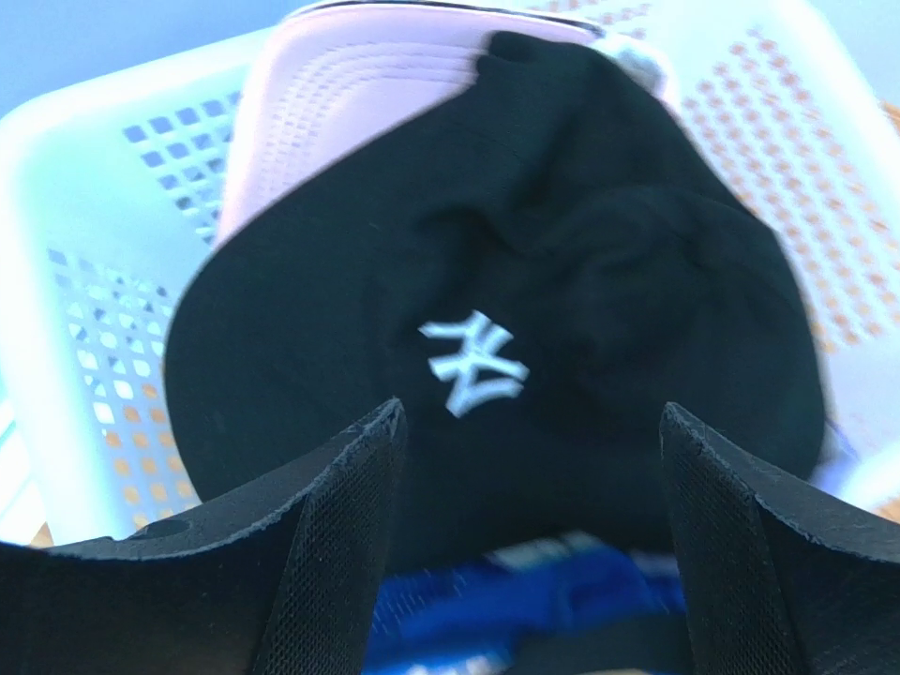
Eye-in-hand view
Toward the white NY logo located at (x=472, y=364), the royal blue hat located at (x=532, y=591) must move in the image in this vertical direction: up.
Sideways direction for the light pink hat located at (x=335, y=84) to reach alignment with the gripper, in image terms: right.
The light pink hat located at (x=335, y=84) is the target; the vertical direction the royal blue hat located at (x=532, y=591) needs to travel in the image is up.
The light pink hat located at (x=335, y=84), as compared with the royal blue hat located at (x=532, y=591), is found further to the left in the image.
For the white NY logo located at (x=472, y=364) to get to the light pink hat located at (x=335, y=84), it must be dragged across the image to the left.
